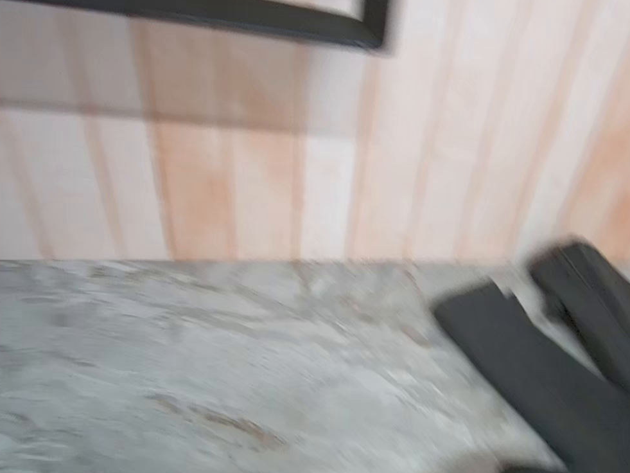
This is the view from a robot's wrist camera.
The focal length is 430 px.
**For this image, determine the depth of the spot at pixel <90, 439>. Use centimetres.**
I'd say 33.2 centimetres.

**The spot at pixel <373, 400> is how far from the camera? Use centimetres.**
Somewhere near 36.4 centimetres.

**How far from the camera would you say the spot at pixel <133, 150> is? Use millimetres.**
Close to 440 millimetres.

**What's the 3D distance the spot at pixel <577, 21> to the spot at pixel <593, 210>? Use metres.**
It comes to 0.222 metres.

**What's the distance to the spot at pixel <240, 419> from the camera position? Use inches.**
Somewhere near 13.6 inches.

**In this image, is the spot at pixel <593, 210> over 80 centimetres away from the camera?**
No.

